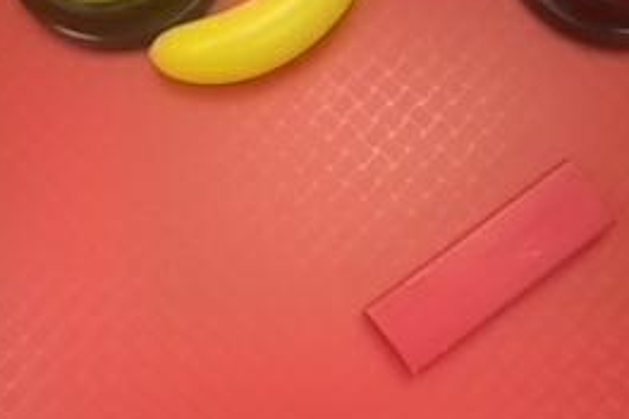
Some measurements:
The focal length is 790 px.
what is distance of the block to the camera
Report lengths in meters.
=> 0.280 metres
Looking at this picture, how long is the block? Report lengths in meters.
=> 0.093 metres
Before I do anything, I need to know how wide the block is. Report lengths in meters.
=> 0.028 metres
